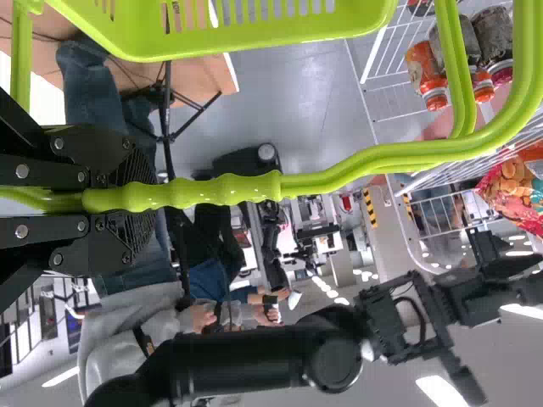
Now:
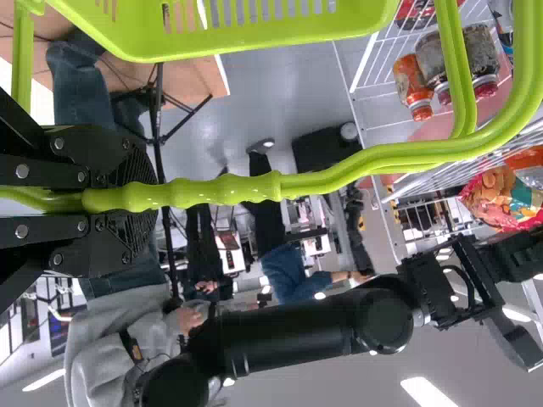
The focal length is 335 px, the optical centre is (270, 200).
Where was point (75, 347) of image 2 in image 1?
[89, 344]
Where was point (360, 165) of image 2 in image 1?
moved
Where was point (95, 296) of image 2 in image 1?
[108, 294]
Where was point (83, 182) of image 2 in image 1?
on the gripper
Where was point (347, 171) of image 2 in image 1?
moved
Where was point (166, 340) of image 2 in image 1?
hidden
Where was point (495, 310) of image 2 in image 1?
moved
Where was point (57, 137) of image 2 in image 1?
on the gripper
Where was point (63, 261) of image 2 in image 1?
on the gripper
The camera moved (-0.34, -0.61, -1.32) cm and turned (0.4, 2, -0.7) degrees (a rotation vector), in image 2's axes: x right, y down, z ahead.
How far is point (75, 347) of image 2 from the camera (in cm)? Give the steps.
In image 1: (89, 344)
Lens distortion: small
With the camera's turn undone = (89, 344) rotated by (-0.4, -2, 0.7) degrees = (71, 347)
Disparity in x = 71 - 75 = -4 px, too small to triangulate
Estimated depth ≈ 103.0 cm
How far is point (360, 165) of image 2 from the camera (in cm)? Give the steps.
In image 1: it moved, so can't triangulate
Estimated depth ≈ 16.6 cm
